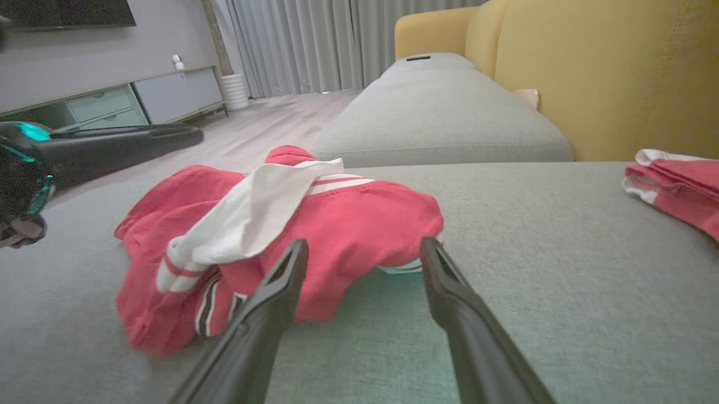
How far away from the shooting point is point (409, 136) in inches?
22.58

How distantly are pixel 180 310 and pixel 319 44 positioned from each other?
3940mm

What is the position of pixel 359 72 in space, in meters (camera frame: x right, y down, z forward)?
(-0.010, -1.920, 3.457)

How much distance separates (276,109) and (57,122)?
179.8 cm

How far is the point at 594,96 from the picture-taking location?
1.634 feet

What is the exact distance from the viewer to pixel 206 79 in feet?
8.528

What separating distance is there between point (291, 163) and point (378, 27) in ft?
11.895

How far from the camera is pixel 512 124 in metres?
0.554

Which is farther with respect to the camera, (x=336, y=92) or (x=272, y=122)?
(x=336, y=92)

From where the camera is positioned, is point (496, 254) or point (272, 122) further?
point (272, 122)

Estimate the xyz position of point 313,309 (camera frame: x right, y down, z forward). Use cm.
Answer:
(-2.5, 4.5, 14.7)

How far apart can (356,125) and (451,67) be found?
95.8cm

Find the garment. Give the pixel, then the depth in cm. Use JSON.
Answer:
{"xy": [359, 219], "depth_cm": 16.0}

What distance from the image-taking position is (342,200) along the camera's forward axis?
17.1 cm

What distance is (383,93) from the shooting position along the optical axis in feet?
2.924

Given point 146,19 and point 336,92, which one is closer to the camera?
point 146,19

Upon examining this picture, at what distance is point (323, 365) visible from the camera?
15.0cm

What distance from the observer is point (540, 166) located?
1.100ft
